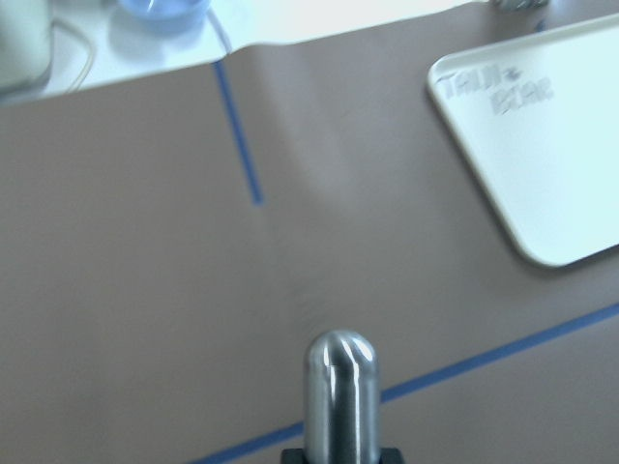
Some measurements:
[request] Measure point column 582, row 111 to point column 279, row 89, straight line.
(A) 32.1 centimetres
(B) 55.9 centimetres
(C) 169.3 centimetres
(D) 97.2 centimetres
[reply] A
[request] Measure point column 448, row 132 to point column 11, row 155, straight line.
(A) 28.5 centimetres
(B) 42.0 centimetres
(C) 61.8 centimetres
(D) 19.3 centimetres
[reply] B
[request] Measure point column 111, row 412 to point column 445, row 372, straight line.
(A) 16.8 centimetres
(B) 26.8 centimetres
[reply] B
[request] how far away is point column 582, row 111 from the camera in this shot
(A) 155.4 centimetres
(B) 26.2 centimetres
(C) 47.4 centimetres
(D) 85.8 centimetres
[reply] C
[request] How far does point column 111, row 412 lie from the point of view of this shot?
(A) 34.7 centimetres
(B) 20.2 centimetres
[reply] A
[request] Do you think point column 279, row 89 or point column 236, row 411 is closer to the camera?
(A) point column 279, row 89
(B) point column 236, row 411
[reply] B
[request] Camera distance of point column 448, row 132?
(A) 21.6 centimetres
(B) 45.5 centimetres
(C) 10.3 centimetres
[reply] B
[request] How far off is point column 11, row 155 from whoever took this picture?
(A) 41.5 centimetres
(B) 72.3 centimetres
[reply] A
